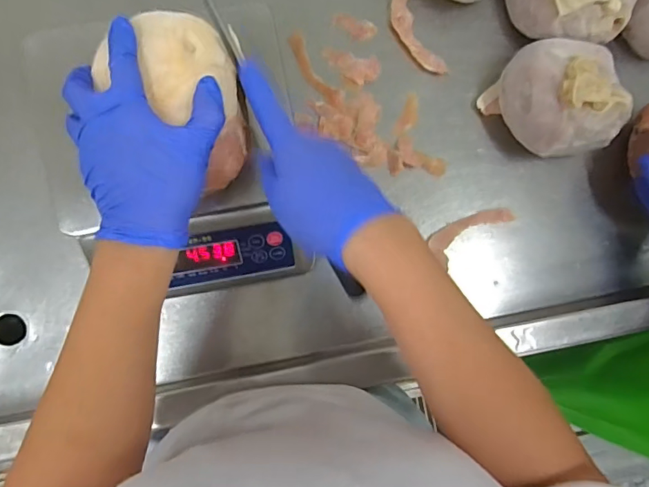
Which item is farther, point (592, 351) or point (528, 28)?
point (592, 351)

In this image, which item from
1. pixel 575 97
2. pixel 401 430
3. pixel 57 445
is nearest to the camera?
pixel 57 445

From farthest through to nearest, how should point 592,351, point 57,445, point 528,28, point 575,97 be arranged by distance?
point 592,351 → point 528,28 → point 575,97 → point 57,445

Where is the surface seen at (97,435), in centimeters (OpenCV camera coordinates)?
(-14.5, 12.3, 30.5)

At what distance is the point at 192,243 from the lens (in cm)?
48.3

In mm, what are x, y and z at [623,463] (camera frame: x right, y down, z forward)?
(942, 692, 1445)

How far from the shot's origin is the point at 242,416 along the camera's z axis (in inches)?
15.83

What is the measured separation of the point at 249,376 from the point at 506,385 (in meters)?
0.30

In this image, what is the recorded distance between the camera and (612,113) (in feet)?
1.66

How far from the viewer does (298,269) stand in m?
0.52

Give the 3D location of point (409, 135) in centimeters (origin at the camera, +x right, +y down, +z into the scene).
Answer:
(10.3, -13.0, 57.9)

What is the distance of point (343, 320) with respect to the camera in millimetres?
550

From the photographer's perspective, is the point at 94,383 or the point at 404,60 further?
the point at 404,60

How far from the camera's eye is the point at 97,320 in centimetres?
32.1

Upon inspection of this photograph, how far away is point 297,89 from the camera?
57.6 centimetres

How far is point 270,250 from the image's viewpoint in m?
0.50

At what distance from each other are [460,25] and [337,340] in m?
0.42

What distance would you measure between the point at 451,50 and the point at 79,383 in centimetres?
54.0

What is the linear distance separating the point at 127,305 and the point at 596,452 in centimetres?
164.8

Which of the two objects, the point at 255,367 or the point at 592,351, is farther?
the point at 592,351

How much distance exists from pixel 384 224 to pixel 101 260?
7.61 inches

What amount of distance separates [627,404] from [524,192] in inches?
14.14

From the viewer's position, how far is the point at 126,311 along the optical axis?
0.32m
